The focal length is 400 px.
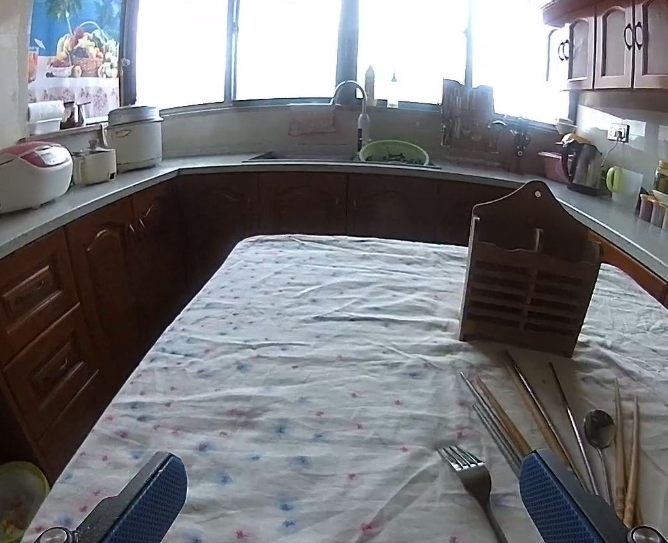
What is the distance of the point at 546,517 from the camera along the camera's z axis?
0.251ft

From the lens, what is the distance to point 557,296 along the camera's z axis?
39.2 cm

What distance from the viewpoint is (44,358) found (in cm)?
85.3

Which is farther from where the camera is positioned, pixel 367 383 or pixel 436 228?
pixel 436 228

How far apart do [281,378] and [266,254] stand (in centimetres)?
35.9

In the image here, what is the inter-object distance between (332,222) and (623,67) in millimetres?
1336

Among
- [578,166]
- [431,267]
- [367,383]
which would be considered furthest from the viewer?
[578,166]

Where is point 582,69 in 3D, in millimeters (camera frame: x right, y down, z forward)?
(1064, -952, 1381)

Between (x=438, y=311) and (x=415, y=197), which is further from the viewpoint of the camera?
(x=415, y=197)

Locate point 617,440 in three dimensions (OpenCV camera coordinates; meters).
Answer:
(0.257, 0.142, 0.275)

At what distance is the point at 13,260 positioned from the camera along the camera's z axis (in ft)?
2.41

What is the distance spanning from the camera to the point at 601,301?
0.56 metres

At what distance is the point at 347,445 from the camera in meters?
0.29

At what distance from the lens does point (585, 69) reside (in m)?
1.36

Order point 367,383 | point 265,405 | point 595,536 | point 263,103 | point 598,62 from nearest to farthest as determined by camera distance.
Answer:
point 595,536 < point 265,405 < point 367,383 < point 598,62 < point 263,103

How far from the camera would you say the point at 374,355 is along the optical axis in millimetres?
406

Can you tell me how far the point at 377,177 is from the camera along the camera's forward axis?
153.6 centimetres

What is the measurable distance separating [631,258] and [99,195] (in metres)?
1.50

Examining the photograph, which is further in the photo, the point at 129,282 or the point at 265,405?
the point at 129,282

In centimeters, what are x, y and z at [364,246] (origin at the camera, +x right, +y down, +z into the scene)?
(5.4, -4.6, 72.9)

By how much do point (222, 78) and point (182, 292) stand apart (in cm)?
130.1

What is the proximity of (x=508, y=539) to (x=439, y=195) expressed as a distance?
4.737 ft

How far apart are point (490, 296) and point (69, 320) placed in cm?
108.1
